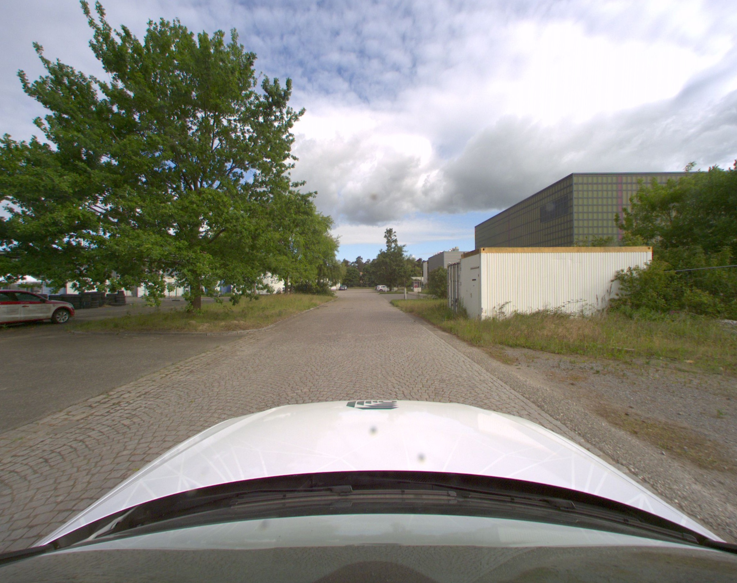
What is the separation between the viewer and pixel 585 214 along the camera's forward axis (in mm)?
24954

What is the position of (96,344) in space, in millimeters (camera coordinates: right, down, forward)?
(-7853, 1500, 8885)

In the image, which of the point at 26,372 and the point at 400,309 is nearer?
the point at 26,372

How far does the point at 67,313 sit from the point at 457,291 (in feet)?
56.2

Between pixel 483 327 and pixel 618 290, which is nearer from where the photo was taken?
pixel 483 327

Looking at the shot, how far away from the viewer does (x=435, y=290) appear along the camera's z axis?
28.6 m

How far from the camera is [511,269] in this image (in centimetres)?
1097

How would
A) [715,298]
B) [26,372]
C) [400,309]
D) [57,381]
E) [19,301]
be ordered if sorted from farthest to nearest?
[400,309], [19,301], [715,298], [26,372], [57,381]

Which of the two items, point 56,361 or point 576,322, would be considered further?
point 576,322

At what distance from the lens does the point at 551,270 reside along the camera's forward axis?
1095 cm

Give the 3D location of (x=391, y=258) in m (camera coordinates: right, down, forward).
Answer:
(4.89, -6.85, 65.05)

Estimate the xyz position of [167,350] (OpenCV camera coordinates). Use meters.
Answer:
(-5.19, 1.50, 7.93)

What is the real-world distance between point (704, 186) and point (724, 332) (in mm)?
9148

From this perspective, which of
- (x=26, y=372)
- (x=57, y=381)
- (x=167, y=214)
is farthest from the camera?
(x=167, y=214)

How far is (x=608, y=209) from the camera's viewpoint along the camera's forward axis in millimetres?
24986

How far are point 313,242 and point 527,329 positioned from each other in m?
23.3

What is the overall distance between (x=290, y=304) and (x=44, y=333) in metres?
11.7

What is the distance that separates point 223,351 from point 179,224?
4397 millimetres

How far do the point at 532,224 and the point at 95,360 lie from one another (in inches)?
1361

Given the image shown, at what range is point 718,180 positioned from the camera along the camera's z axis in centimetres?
1227

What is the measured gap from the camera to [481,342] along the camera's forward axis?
794cm

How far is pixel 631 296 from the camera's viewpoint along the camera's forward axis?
1081 cm

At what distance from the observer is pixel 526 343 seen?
7.66 metres
